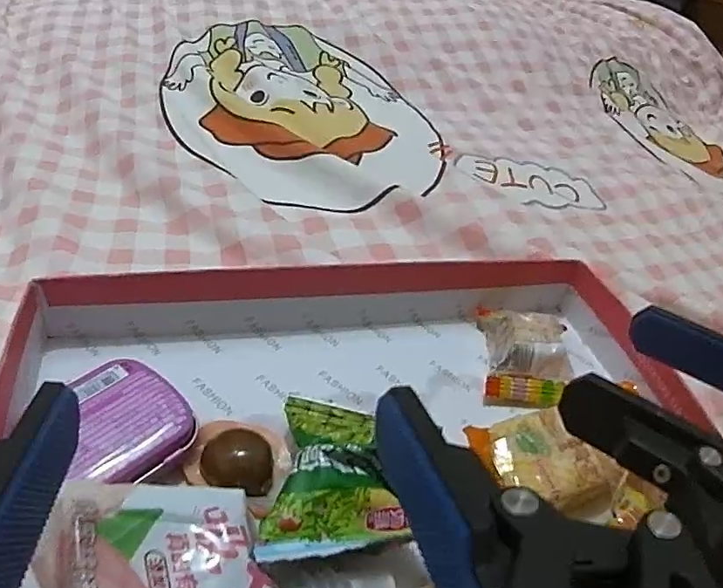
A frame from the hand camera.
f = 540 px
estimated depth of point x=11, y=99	40 cm
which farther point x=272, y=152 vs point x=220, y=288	Point x=272, y=152
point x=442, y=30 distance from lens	64 cm
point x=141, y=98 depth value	44 cm
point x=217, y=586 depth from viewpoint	13 cm
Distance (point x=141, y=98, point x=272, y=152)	15 cm
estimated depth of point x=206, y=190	36 cm
